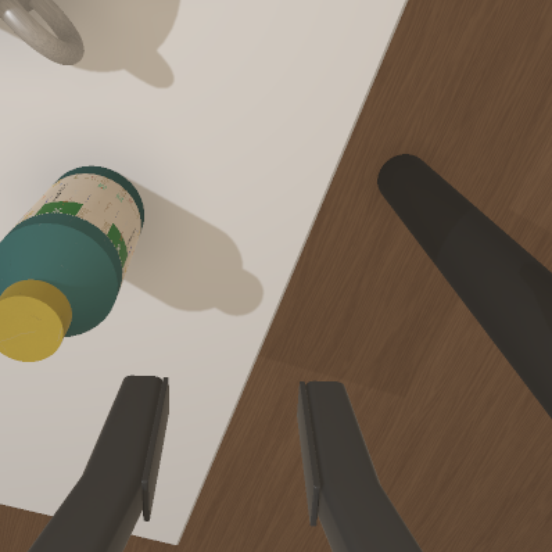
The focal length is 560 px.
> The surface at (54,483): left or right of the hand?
Left, I think.
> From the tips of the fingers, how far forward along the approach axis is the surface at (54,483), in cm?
Looks like 20.7 cm.
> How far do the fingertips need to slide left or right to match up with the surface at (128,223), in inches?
From here, 2.3 in to the left.
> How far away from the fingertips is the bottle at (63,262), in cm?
Close to 13.5 cm.
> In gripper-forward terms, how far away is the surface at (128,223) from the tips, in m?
0.169 m from the fingertips.
